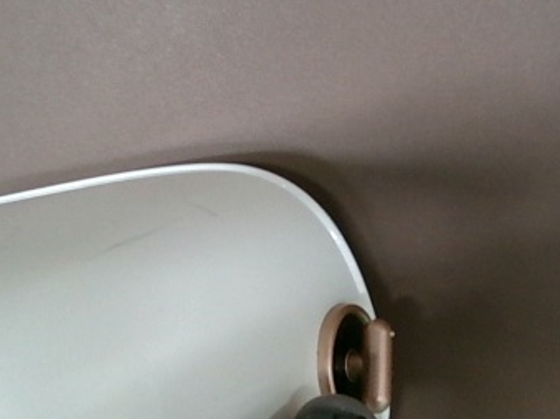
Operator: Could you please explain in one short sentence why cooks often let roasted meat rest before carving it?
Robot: Resting helps the meat hold on to its juices when it is cut.
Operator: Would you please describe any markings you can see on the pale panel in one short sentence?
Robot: It has a couple of faint, thin streaks on its otherwise plain surface.
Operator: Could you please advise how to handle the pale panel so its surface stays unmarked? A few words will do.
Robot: Hold it gently by the edges.
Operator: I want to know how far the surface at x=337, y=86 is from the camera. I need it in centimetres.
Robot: Somewhere near 21.6 cm.
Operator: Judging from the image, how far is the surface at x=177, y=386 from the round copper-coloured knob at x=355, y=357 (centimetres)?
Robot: approx 7.1 cm
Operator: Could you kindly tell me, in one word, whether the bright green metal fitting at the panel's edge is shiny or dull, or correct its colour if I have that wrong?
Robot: Copper
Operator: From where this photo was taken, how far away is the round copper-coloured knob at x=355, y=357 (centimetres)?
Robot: Depth: 19.5 cm.
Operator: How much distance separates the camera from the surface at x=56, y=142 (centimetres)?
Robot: Somewhere near 27.8 cm.
